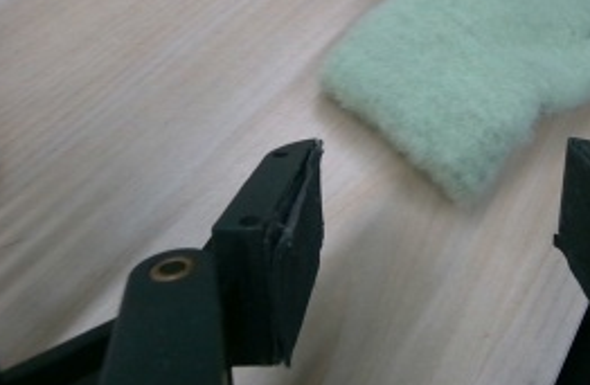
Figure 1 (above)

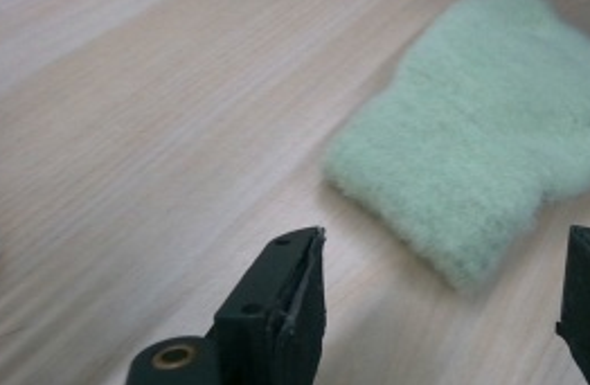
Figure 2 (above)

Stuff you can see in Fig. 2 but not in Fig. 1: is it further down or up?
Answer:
up
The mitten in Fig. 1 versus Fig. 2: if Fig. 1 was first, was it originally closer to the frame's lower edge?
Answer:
no
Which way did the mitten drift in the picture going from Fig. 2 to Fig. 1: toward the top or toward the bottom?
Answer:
toward the top
